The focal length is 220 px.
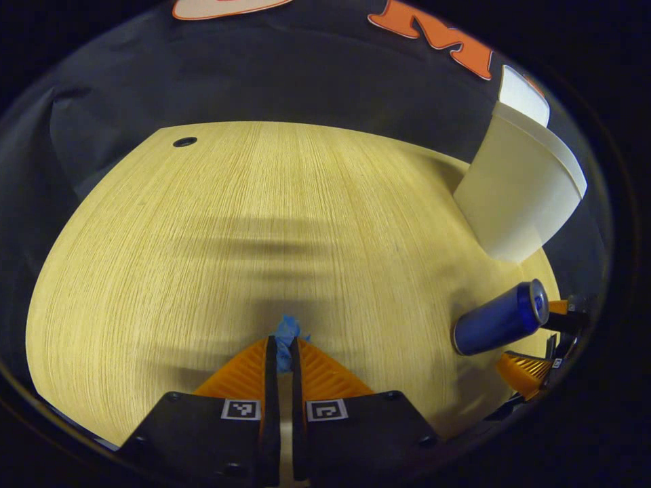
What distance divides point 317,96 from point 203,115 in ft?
0.857

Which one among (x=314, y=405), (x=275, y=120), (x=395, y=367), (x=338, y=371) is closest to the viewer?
(x=314, y=405)

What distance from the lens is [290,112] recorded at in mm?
401

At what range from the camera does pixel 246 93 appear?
34.0 cm

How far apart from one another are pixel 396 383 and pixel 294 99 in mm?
566

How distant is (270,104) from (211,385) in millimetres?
535

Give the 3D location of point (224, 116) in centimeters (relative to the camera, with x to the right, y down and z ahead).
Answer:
(-21.2, -33.6, 37.6)

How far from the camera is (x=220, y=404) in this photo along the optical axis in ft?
0.181

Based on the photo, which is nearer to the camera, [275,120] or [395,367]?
[395,367]

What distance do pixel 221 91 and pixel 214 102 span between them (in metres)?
0.034

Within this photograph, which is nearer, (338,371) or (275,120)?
(338,371)

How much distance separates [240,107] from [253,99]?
37mm

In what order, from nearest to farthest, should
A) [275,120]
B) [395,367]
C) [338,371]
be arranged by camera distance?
[338,371], [395,367], [275,120]

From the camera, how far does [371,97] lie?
376mm

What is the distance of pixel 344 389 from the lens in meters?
0.086

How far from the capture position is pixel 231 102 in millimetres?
349

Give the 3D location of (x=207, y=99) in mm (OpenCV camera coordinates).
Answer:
(-232, -369, 322)

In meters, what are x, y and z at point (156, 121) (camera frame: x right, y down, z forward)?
(-0.372, -0.339, 0.313)

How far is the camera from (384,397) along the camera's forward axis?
68mm

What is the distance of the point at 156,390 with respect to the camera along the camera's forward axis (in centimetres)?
10.1

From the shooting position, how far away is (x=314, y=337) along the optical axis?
0.168m

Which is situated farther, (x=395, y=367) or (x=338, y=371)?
(x=395, y=367)

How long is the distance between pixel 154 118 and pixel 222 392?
58.6 centimetres
